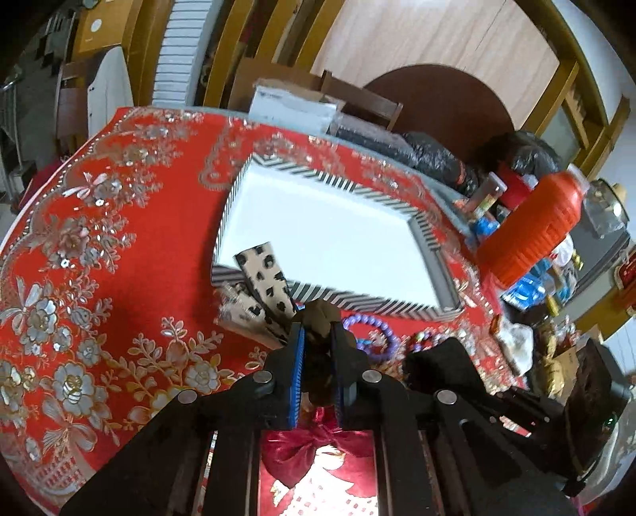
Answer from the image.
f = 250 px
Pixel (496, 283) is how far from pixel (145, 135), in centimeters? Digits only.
79.3
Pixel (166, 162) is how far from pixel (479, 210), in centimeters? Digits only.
78.5
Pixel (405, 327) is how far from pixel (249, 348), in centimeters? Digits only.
19.4
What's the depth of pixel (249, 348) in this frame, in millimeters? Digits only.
205
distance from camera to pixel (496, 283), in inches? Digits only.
16.8
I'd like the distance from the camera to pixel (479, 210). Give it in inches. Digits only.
23.9
